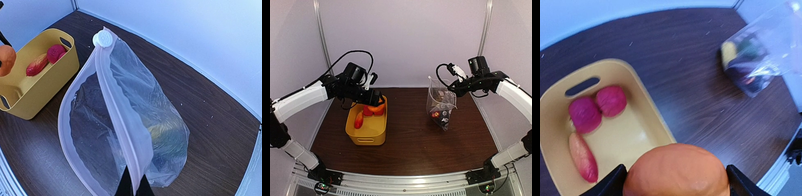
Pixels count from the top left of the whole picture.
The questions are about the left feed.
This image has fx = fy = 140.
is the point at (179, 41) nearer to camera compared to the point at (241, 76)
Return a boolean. false
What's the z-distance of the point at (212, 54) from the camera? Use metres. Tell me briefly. 0.406 m or so.
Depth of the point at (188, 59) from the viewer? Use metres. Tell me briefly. About 0.495 m.
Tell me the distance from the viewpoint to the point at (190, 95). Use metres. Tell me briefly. Estimated at 0.427 m.
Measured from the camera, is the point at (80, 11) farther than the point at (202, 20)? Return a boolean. true
